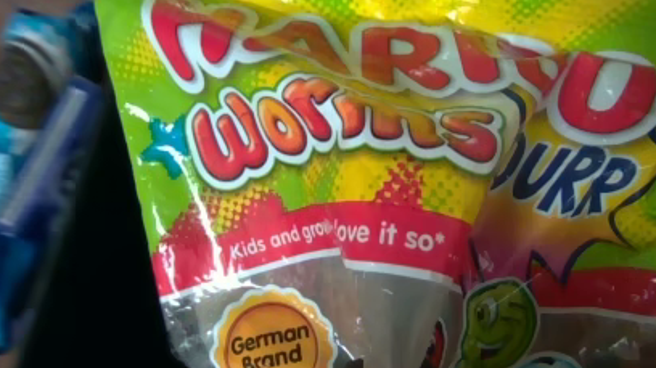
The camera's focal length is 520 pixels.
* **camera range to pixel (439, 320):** 9.6 cm
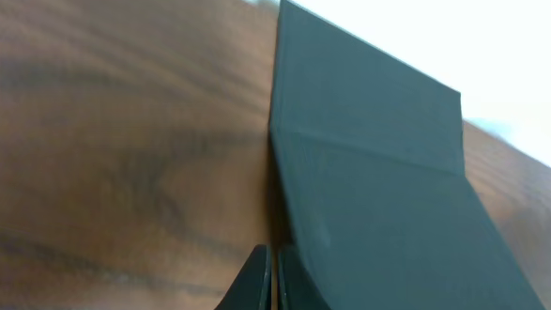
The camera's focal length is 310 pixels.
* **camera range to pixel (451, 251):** 21.3 cm
